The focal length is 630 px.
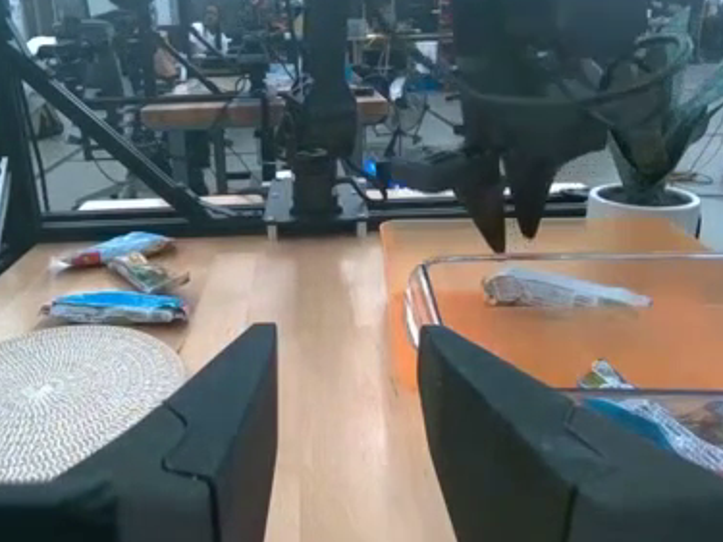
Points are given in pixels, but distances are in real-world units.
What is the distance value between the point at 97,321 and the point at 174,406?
486 mm

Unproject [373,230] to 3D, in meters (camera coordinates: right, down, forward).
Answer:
(0.012, -0.049, 0.751)

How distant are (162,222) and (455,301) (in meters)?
0.43

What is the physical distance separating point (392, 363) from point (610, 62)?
24.9cm

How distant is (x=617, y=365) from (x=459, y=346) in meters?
0.37

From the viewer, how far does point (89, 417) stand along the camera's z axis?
384 mm

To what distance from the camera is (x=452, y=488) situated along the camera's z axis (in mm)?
93

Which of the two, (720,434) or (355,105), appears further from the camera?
(355,105)

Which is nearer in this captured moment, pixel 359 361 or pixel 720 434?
pixel 720 434

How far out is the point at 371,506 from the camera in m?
0.34

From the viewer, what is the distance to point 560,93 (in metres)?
0.42

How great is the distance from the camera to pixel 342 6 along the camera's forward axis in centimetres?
65.5

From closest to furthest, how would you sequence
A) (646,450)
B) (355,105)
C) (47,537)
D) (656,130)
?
(47,537), (646,450), (656,130), (355,105)

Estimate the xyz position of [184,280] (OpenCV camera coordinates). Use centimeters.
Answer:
(-17.3, 0.9, 59.4)

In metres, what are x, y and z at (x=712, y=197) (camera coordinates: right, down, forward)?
(1.705, -0.362, 3.232)

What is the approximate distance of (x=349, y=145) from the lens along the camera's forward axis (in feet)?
2.38

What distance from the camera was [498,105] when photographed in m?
0.44

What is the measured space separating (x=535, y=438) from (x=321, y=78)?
2.159 ft

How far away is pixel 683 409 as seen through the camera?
1.261 feet

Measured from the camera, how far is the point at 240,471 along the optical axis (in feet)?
0.23

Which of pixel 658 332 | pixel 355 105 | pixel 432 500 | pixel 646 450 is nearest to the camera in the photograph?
pixel 646 450

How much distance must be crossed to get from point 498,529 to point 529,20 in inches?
14.95

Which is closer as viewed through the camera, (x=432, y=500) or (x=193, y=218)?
(x=432, y=500)
